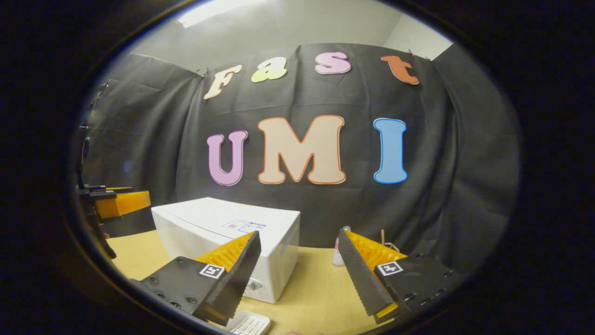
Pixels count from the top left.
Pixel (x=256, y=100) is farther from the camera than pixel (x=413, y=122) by 17 cm.
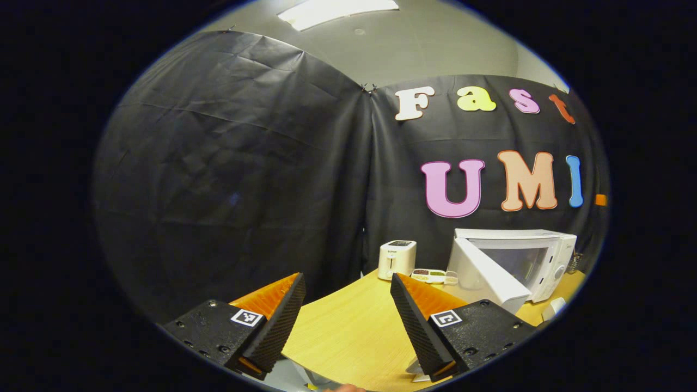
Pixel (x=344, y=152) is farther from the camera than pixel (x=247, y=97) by 36 cm.
